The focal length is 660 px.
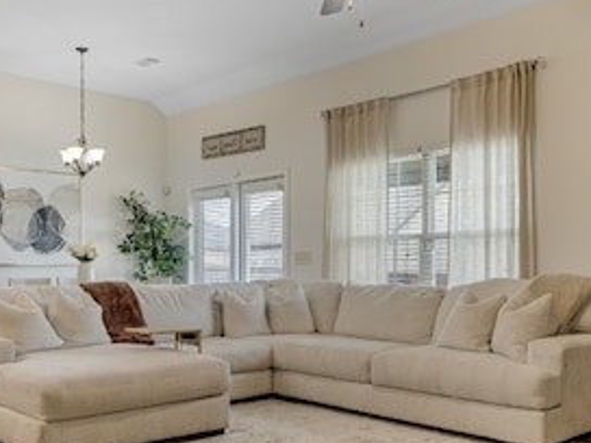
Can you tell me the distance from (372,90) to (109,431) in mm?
4109

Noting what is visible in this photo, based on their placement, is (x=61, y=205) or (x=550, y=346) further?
(x=61, y=205)

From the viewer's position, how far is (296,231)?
22.6ft

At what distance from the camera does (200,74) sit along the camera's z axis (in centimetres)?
740

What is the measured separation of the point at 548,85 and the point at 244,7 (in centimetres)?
244

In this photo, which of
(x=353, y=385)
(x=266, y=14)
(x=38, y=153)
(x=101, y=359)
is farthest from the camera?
(x=38, y=153)

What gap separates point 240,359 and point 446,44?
315 cm

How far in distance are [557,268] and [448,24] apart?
2.19 meters

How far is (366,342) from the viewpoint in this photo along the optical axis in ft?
17.1

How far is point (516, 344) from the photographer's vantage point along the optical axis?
4135 millimetres

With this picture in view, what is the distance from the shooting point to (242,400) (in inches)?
198

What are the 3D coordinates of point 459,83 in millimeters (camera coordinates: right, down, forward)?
(1309, -1102, 5610)

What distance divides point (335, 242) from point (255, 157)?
1.56m

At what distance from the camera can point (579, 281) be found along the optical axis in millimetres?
4484

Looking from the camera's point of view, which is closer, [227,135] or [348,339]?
[348,339]

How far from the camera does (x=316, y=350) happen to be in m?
4.98

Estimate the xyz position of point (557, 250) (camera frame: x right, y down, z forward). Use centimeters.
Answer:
(191, 23, 505)

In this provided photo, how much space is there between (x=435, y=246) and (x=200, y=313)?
2102mm

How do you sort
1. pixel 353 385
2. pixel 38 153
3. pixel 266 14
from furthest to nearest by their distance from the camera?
pixel 38 153 > pixel 266 14 > pixel 353 385

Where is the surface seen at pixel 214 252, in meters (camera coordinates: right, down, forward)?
(-1.00, 0.39, 7.85)

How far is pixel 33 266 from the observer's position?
701 cm

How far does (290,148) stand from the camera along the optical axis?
23.1 feet
